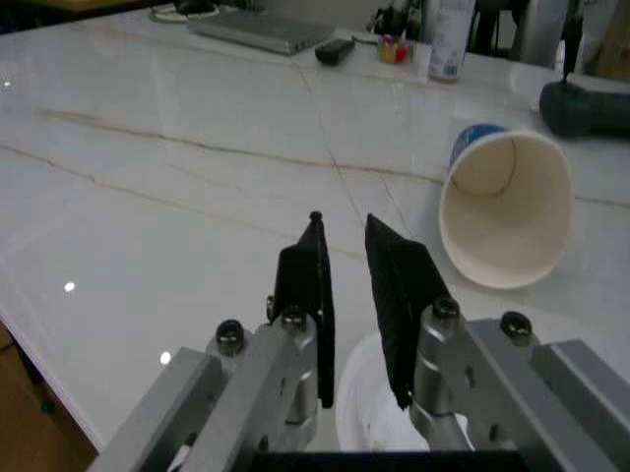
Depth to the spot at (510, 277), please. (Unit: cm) Close to 27.4 centimeters.
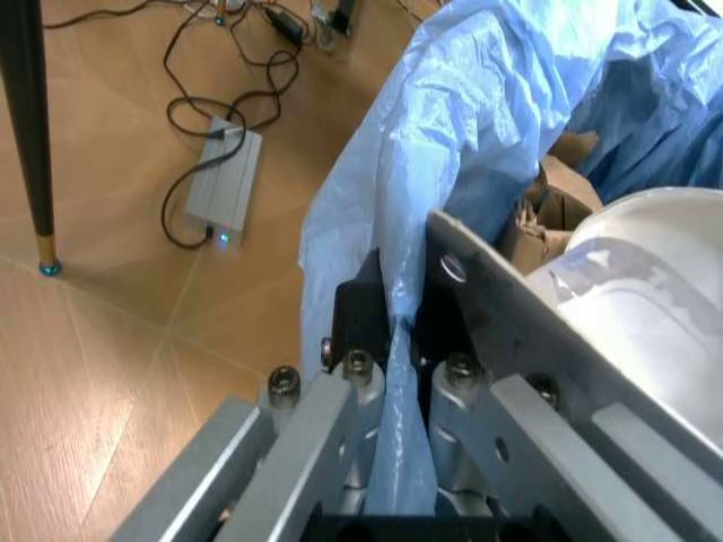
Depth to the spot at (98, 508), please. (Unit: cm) Close to 61.8 centimeters.
